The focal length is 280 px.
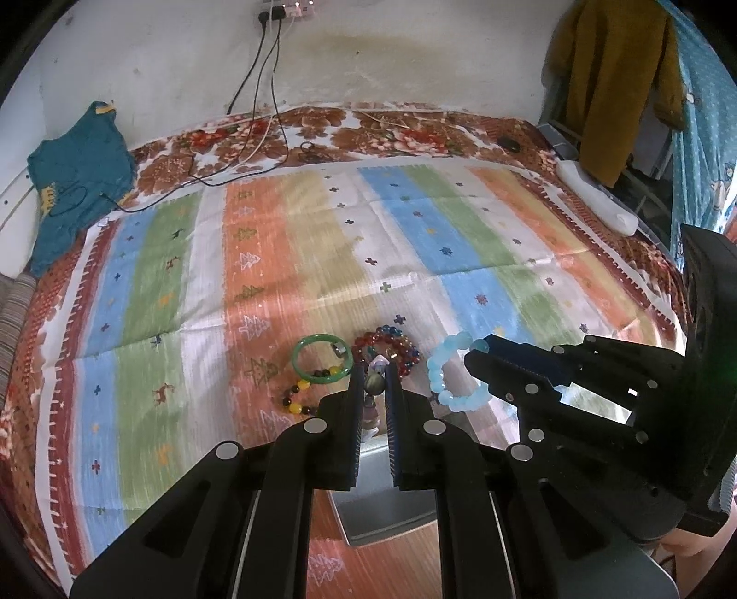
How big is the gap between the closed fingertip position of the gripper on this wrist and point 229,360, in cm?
25.7

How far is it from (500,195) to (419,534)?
761 mm

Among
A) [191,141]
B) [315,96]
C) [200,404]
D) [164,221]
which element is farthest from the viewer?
[315,96]

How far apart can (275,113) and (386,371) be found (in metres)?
0.96

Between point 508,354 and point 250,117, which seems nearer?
point 508,354

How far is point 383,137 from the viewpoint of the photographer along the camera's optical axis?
0.77 metres

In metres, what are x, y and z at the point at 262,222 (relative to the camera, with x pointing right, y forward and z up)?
(-0.204, 0.479, 0.149)

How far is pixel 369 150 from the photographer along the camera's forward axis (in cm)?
72.4

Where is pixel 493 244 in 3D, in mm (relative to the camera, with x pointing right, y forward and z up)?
(237, 520, 117)

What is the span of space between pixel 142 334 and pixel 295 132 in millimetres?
699

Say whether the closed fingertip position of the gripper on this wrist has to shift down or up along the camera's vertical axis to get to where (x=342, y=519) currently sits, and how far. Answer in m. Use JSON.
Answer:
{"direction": "down", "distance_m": 0.178}

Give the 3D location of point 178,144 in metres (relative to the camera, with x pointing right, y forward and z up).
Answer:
(-0.612, 0.628, 0.501)

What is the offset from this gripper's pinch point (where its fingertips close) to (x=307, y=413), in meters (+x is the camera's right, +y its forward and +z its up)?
(-0.073, 0.160, -0.086)

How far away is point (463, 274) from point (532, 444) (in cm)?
40.0

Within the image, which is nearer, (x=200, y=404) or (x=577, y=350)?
(x=577, y=350)

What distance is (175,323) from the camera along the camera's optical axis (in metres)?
0.33

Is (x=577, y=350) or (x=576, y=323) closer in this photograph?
(x=577, y=350)

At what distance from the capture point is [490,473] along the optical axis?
63 mm

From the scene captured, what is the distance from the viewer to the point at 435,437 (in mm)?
75

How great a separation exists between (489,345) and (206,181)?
2.294 feet

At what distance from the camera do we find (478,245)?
511 millimetres

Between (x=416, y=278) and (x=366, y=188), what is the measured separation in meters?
0.28

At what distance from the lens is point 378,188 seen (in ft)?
1.95

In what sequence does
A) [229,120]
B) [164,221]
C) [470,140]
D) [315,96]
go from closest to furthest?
[164,221] → [229,120] → [315,96] → [470,140]

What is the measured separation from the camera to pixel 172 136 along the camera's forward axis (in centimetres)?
64.1

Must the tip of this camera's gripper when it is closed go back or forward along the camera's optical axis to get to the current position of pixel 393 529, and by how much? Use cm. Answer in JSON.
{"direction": "forward", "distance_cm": 8.3}

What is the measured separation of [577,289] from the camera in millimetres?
480
